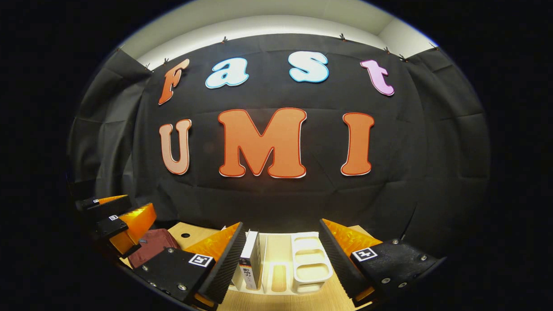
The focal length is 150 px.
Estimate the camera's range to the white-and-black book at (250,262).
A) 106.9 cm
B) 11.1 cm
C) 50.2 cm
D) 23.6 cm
D) 23.6 cm
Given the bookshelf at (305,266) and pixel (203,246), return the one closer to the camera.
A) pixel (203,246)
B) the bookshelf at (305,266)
A) pixel (203,246)
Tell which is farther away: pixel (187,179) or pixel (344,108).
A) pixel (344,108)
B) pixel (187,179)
B) pixel (187,179)
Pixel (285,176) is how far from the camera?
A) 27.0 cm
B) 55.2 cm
B) 55.2 cm
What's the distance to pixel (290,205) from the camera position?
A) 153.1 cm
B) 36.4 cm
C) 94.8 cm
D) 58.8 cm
D) 58.8 cm
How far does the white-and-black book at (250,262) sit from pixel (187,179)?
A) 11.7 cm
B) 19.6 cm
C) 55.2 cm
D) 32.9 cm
C) 55.2 cm
